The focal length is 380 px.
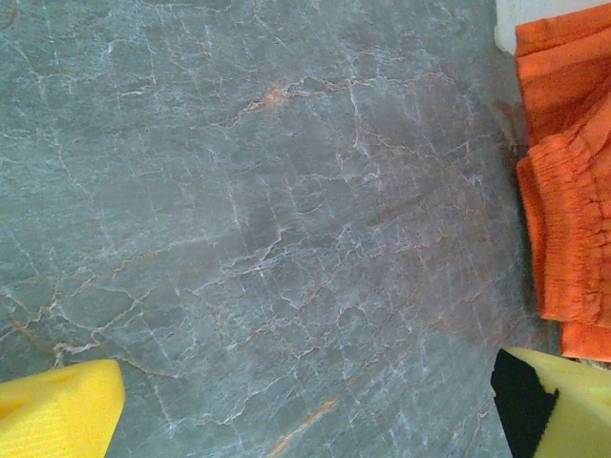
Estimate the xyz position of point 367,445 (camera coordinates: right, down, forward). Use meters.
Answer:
(0.038, 0.124, 0.214)

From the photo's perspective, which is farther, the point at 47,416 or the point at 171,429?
the point at 171,429

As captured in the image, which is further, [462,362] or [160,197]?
[462,362]

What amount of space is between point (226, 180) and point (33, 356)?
0.101 metres

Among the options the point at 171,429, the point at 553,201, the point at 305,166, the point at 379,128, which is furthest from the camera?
the point at 553,201

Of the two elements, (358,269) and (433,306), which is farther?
(433,306)

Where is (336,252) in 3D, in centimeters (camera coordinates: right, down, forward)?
(2.0, 1.3, 21.6)

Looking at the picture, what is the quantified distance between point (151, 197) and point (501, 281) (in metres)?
0.302

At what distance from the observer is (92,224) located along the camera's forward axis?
142 millimetres

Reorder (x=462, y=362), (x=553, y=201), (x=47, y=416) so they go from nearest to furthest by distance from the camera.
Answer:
(x=47, y=416) < (x=462, y=362) < (x=553, y=201)

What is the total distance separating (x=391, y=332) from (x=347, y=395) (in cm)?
5.0

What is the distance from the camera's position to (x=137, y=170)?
0.155m

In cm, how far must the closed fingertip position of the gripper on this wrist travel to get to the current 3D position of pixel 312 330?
10.8

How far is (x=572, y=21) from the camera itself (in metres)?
0.311

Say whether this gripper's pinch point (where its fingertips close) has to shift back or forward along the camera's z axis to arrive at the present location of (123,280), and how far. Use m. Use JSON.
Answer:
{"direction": "forward", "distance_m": 0.053}

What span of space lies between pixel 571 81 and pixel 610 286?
0.179m

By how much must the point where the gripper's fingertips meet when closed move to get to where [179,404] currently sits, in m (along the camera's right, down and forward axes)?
(-0.051, 0.038, 0.061)

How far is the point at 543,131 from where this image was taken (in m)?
0.356

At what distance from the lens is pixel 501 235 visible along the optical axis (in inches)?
13.35

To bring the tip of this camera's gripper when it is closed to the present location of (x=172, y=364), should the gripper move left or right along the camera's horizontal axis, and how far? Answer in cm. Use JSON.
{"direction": "left", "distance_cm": 5.4}

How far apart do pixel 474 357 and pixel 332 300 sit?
15.5cm

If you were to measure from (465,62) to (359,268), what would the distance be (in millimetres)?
234

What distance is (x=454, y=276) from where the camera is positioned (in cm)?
28.7

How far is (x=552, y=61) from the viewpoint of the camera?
0.325 meters

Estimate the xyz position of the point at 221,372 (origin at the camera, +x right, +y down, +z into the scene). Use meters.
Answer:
(-0.036, 0.064, 0.167)

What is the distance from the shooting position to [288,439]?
0.184 m

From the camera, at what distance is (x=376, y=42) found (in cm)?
26.0
